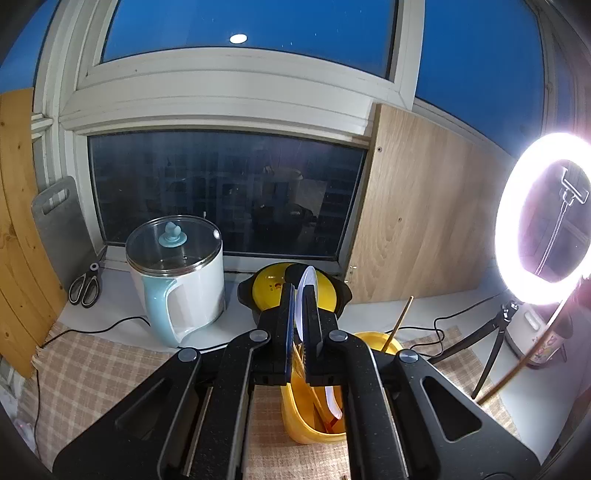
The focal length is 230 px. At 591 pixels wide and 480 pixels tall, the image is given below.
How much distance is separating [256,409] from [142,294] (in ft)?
0.775

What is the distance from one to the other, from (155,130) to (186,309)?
1.124ft

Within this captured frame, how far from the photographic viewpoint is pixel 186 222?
376 mm

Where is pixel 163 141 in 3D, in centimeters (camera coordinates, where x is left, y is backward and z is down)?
(26.7, -37.4, -18.5)

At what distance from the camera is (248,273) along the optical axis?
0.515 m

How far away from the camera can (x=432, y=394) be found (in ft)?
0.155

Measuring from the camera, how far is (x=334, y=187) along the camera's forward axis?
19.05 inches

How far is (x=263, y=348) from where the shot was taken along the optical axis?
0.239ft

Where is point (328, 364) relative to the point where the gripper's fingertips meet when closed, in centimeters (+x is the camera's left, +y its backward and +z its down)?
(-1.1, 6.5, 0.8)

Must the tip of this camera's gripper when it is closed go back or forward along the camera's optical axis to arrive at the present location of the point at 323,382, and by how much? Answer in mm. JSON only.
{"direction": "back", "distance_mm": 69}

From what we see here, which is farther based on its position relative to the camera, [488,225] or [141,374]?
[488,225]

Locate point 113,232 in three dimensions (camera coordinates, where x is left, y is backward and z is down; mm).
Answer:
(468, -445, -3)

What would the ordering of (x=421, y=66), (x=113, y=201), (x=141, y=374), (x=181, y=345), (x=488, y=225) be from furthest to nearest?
(x=488, y=225), (x=113, y=201), (x=421, y=66), (x=181, y=345), (x=141, y=374)

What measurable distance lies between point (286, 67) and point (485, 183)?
53.5 cm

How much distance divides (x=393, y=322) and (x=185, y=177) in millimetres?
547

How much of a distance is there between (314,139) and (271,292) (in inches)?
11.73

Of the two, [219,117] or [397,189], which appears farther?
[397,189]

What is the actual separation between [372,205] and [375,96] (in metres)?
0.204

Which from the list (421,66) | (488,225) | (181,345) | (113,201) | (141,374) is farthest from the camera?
(488,225)

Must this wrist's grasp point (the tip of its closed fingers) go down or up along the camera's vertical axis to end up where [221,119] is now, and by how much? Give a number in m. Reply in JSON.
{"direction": "up", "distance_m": 0.229}

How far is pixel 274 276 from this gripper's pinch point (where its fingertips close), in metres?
0.253

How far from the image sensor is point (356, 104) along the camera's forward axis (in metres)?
0.340

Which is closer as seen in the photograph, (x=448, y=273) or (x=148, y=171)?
(x=148, y=171)

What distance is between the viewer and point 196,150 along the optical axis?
0.400 m

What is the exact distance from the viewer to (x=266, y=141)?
0.414 metres

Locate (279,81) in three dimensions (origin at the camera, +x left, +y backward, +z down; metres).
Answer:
(0.026, -0.306, -0.246)

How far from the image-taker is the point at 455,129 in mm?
427
